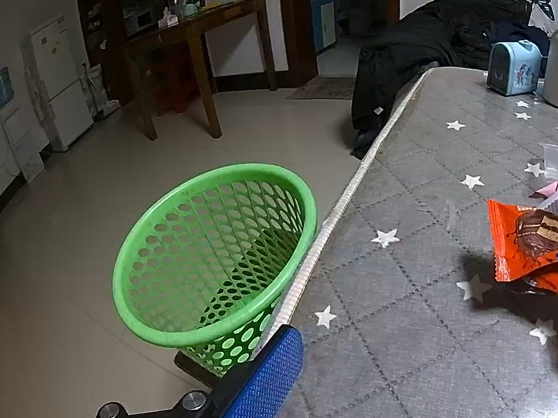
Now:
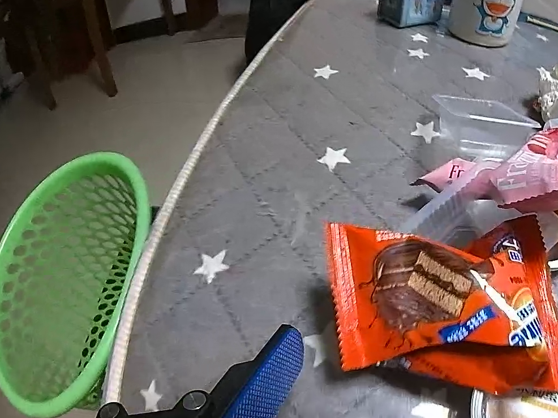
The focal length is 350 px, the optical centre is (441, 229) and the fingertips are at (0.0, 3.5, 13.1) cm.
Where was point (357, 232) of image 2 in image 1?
[505, 206]
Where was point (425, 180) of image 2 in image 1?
[539, 192]
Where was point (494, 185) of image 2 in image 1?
out of view
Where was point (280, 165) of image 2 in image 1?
[432, 182]
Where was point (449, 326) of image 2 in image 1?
out of view
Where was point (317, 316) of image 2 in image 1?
[466, 271]
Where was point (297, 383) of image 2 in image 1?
[450, 309]
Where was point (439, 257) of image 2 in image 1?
[555, 218]
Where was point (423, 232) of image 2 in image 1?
[544, 208]
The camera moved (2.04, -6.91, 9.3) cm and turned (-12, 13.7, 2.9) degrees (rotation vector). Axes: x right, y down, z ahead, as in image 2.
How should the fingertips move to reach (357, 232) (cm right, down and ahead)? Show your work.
Same point in image 1: (505, 206)
Lens distortion: small
Corrected for the turn = (505, 206) rotated by (12, -13.7, -2.9) degrees = (418, 130)
Shift in y = 130 - 232 = -102 px
Pixels from centre = 130 - 229 = -99 px
Depth = (focal length × move down - pixels from centre × move ahead) / shift = (350 × (-6.91) - (-99) × 9.3) / (-102) = (-2418.5 - (-920.7)) / (-102) = -1497.8 / (-102) = 14.7 cm
Right of the camera = (x - centre x) × depth / focal length = (357 - 441) × 14.7 / 350 = -3.5 cm
Down from the camera = (y - centre y) × depth / focal length = (232 - 229) × 14.7 / 350 = 0.1 cm
Offset = (right, down, depth) - fingertips = (-3.5, 0.1, 14.7) - (0.0, 3.5, 13.1) = (-3.5, -3.4, 1.6) cm
Would closing now pinch that exact spot? no
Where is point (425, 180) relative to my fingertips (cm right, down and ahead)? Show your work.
Same point in image 1: (539, 192)
Lens distortion: small
Corrected for the turn = (539, 192) rotated by (12, -13.7, -2.9) degrees = (451, 115)
Shift in y = 115 - 180 = -65 px
Pixels from centre = 115 - 229 = -114 px
Depth = (focal length × move down - pixels from centre × move ahead) / shift = (350 × (-6.91) - (-114) × 9.3) / (-65) = (-2418.5 - (-1060.2)) / (-65) = -1358.3 / (-65) = 20.9 cm
Right of the camera = (x - centre x) × depth / focal length = (425 - 441) × 20.9 / 350 = -1.0 cm
Down from the camera = (y - centre y) × depth / focal length = (180 - 229) × 20.9 / 350 = -2.9 cm
Offset = (right, down, depth) - fingertips = (-1.0, -2.9, 20.9) - (0.0, 3.5, 13.1) = (-1.0, -6.4, 7.8) cm
Would closing now pinch that exact spot? no
